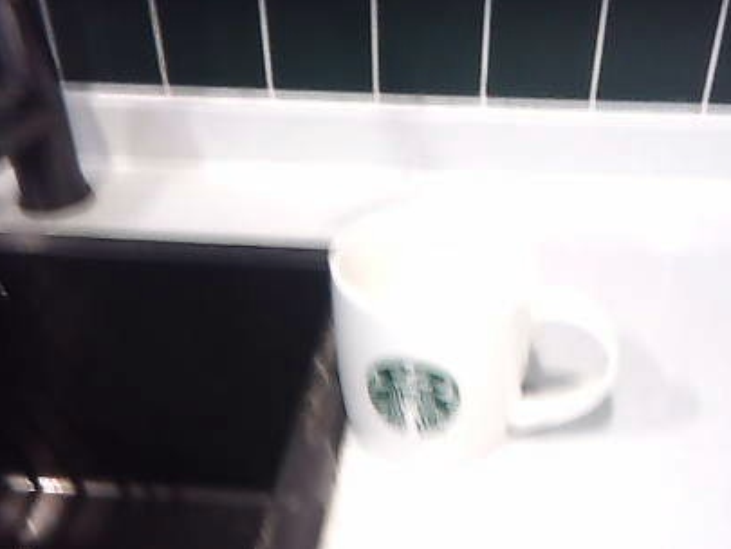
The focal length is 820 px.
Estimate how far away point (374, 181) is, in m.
0.602
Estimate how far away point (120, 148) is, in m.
0.620
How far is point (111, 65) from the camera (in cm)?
59.6
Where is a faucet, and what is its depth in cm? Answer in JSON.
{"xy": [17, 123], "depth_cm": 50.2}
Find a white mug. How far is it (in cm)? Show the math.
Location: (414, 376)
Endpoints: (336, 340), (607, 316)
Size in the image = √((607 − 336)² + (340 − 316)²) = 272 px
True size ≈ 11.4 cm
Depth = focal length × true size ÷ size in the image = 820 × 11.4 ÷ 272 = 34.4 cm
